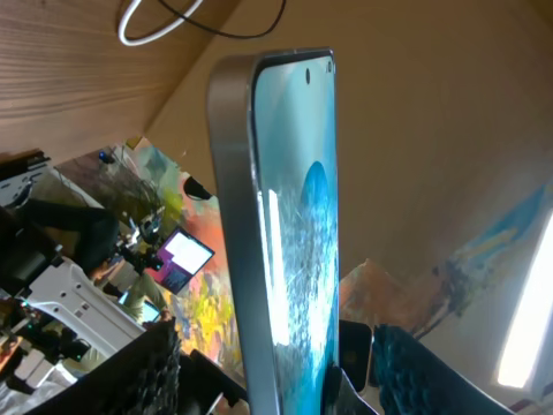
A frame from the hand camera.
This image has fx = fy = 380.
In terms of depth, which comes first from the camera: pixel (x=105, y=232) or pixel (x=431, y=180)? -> I'd say pixel (x=431, y=180).
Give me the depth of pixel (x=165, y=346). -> Estimated at 84 mm.
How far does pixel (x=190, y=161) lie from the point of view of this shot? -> I'd say 965 mm.
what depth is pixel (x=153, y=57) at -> Somewhere near 664 mm.
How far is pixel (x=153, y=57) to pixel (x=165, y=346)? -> ~679 mm
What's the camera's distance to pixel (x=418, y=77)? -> It's about 792 mm away.
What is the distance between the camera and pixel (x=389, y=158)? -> 859 mm.
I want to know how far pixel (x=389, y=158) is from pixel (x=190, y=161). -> It comes to 494 mm.
